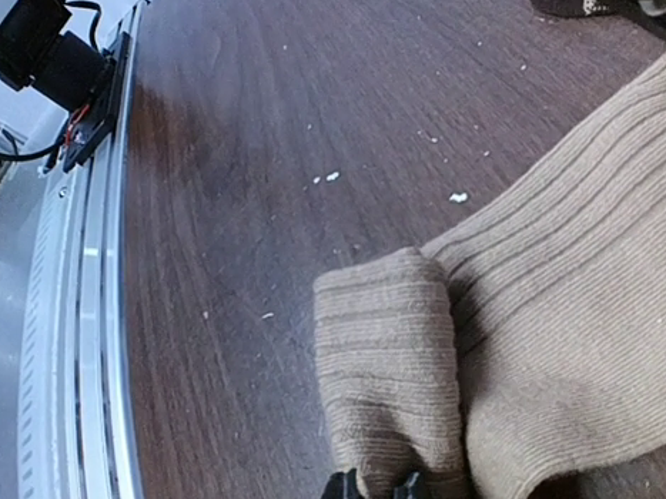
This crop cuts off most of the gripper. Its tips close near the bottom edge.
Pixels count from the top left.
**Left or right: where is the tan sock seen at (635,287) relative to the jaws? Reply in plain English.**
The side of the gripper that the tan sock seen at (635,287) is on is the right.

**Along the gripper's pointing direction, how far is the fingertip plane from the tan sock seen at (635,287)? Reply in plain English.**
The remaining forward travel before the fingers are even with the tan sock seen at (635,287) is 18 millimeters.

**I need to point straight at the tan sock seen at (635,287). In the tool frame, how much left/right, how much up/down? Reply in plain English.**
To center the tan sock seen at (635,287) on the tool axis, the gripper moves 55 millimeters to the right and 39 millimeters up.

